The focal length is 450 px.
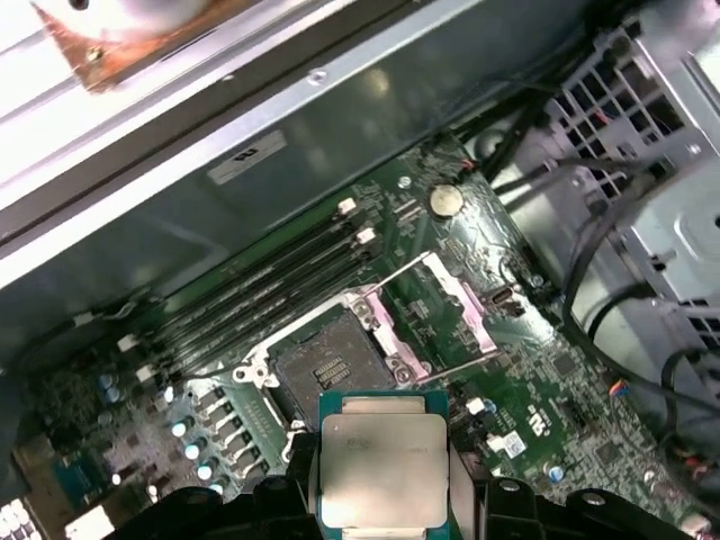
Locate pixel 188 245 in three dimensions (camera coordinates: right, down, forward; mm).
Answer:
(-81, -14, 214)

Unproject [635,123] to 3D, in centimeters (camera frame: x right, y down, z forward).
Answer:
(14.5, -7.9, 23.0)

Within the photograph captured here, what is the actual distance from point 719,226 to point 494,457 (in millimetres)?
167

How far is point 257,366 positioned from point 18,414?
0.389ft

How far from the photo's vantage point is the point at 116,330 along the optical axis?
267mm

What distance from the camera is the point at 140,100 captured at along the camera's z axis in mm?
299

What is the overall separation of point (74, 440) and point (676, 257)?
1.073 ft

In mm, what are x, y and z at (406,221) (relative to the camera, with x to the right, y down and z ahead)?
(30, -33, 274)

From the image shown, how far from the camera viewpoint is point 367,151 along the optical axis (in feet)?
0.79

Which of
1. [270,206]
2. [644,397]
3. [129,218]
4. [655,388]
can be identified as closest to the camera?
[129,218]

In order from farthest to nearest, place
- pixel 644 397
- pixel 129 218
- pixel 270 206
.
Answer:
1. pixel 644 397
2. pixel 270 206
3. pixel 129 218

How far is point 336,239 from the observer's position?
0.27m

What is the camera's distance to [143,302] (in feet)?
0.86

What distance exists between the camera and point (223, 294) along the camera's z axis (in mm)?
268

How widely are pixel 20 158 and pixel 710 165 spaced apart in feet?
1.30

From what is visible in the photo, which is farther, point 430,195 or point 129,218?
point 430,195

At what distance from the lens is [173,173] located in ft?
0.40

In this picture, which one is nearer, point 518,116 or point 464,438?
point 464,438

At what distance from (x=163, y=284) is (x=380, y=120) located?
153mm

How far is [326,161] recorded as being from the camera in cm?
21.8

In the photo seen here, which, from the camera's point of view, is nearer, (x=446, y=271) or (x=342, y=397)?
(x=342, y=397)

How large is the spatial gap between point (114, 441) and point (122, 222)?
0.19 meters

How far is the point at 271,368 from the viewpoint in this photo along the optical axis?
262 mm
